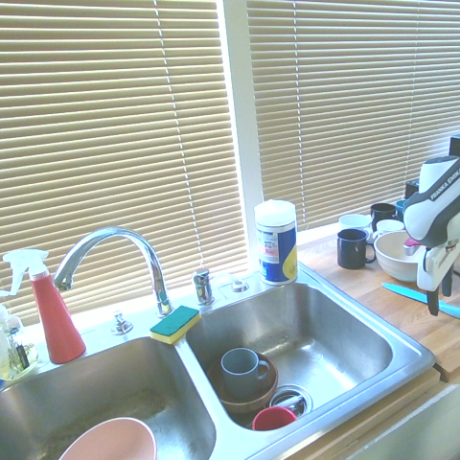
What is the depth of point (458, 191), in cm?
57.4
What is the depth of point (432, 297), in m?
0.828
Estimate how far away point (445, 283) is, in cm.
90.6
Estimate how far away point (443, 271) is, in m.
0.810
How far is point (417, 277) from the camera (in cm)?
78.2
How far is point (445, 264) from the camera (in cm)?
81.5
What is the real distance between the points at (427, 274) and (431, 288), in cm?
3.2
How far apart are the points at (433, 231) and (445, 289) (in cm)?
33.3
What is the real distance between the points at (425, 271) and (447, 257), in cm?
8.8
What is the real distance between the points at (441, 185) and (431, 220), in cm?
6.5
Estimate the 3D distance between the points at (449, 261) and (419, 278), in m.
0.111
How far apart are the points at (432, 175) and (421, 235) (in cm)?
14.4
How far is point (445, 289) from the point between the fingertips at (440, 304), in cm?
4.3
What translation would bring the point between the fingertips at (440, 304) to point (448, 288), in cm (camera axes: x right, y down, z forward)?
2.5, -3.3, 1.8
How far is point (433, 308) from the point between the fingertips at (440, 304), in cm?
5.6
